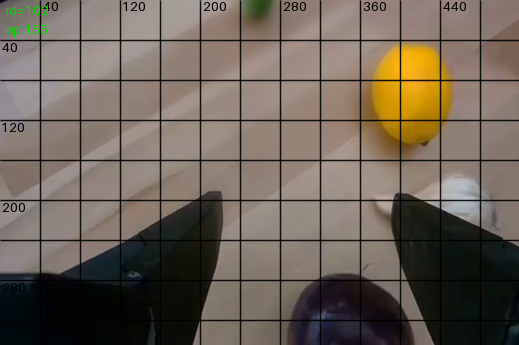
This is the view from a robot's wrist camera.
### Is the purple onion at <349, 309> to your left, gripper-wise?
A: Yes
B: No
B: No

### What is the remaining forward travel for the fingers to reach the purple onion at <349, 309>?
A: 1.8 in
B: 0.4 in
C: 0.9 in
A: 1.8 in

